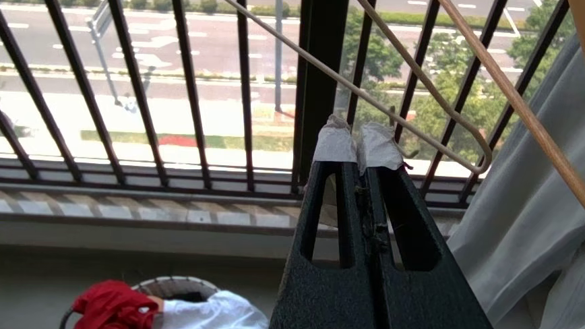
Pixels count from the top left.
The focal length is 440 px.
Query: Give the depth of the spot at (102,167) relative to the camera. Use a full sentence.
Result: The spot at (102,167) is at a depth of 1.3 m.
Query: Check: the white cloth near (200,321) nearer than 0.44 m to camera? (yes/no)
Result: No.
Query: Work out how far the spot at (159,222) is from the camera's viewpoint. Use a full sentence.
Result: The spot at (159,222) is at a depth of 1.3 m.
Query: Estimate depth: the laundry basket near (184,286). Use a full sentence.
Result: From where the picture was taken, the laundry basket near (184,286) is about 1.1 m away.
Query: The spot at (274,280) further away than the spot at (486,108)? (yes/no)
Result: Yes.
Query: Let me know the depth of the spot at (497,116). Use a full sentence.
Result: Judging by eye, the spot at (497,116) is 1.1 m from the camera.
Query: Camera distance of the spot at (234,212)? Use a full sentence.
Result: The spot at (234,212) has a depth from the camera of 1.3 m.
